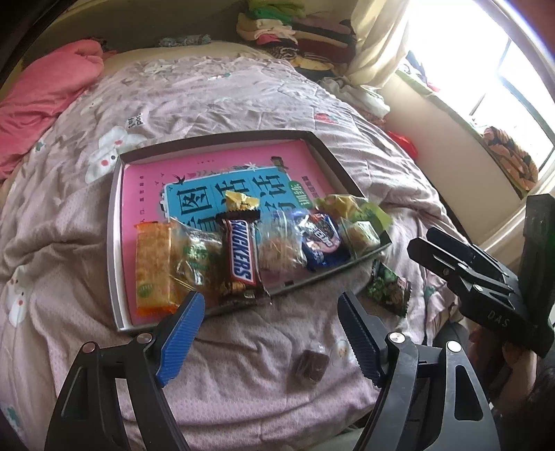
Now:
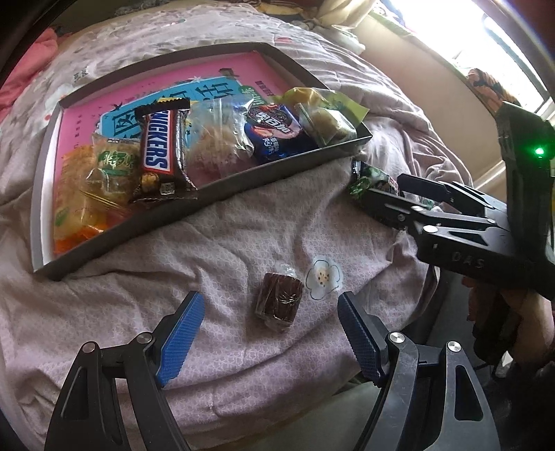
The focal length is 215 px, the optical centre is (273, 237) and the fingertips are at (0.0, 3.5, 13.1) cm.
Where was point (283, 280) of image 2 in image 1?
[318, 356]
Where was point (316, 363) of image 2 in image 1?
[331, 408]
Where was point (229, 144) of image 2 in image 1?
[291, 259]
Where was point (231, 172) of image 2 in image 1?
[289, 279]
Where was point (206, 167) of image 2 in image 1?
[271, 272]
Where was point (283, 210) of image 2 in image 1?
[319, 303]
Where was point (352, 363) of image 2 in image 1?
[355, 411]
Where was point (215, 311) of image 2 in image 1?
[268, 372]
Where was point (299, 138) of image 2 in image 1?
[338, 251]
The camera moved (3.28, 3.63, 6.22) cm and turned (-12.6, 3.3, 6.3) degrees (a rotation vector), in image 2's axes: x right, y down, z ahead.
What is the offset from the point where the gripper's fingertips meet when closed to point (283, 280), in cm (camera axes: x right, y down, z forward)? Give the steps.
Same point in image 1: (318, 356)
Lens distortion: too large to triangulate
Estimated depth ~ 12.9 cm
Right of the camera = (x - centre x) * depth / focal length = (283 - 273) * 12.9 / 215 = 0.6 cm
Down from the camera = (y - centre y) * depth / focal length = (280 - 237) * 12.9 / 215 = 2.6 cm
Offset = (right, down, depth) - fingertips = (0.6, 2.6, 12.9) - (0.0, 3.5, 13.1) = (0.6, -0.9, -0.2) cm
Between the fingers? yes
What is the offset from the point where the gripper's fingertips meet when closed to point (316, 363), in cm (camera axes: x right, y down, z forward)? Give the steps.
Same point in image 1: (331, 408)
Lens distortion: too large to triangulate
Estimated depth ~ 12.1 cm
Right of the camera ~ 2.8 cm
Down from the camera ~ 8.2 cm
Offset = (right, down, depth) - fingertips = (2.8, 8.2, 12.1) - (0.0, 3.5, 13.1) = (2.8, 4.7, -1.0) cm
Between the fingers? no
